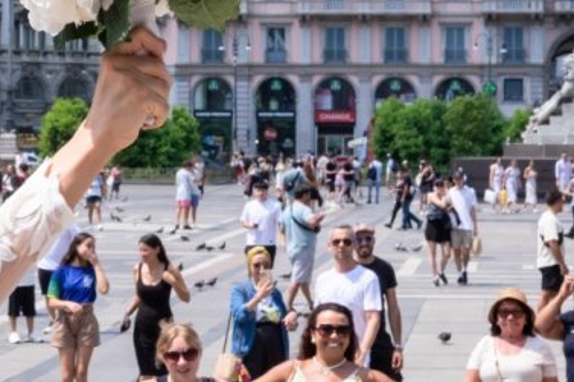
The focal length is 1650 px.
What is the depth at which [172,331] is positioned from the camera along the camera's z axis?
23.1 ft

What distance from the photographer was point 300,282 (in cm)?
1806

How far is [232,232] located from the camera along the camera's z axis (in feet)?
122

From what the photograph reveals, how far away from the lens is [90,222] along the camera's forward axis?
38.8m

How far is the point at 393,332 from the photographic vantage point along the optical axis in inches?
466

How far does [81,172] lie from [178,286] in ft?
31.7

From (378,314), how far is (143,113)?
27.6ft

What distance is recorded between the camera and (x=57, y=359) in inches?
638

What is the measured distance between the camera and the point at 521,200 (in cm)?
4881

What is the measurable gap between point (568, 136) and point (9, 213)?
4764cm

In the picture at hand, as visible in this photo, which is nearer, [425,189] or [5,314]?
[5,314]

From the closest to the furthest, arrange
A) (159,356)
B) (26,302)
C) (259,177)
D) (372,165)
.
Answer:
(159,356) < (26,302) < (259,177) < (372,165)

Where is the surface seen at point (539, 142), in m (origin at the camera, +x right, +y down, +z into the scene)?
(7.53, -1.46, 49.79)

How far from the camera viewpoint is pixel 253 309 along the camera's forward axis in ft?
34.3

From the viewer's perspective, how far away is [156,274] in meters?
11.9

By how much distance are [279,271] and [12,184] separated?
16.8 metres

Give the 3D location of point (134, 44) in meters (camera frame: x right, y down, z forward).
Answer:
(-0.25, -0.24, 2.66)

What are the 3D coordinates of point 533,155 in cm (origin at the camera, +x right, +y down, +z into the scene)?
(727, -104, 4928)

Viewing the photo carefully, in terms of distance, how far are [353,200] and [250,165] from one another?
17.2m

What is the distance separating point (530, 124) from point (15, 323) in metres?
36.3

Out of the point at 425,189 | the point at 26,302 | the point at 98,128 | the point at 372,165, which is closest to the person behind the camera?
the point at 98,128

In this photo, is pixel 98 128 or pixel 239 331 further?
pixel 239 331

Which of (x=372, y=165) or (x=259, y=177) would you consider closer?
(x=259, y=177)
